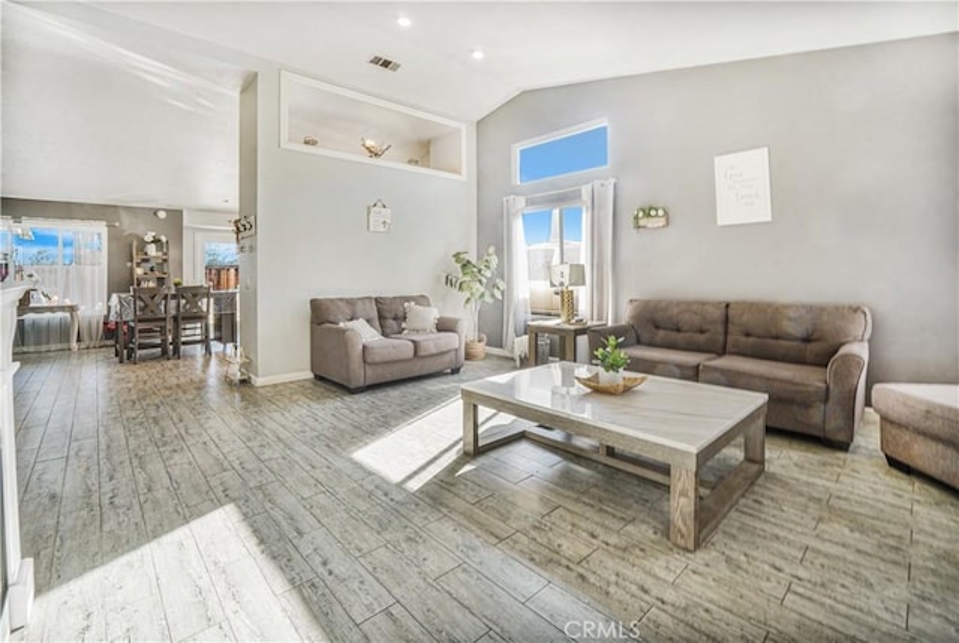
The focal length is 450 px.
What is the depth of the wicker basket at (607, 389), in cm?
252.9
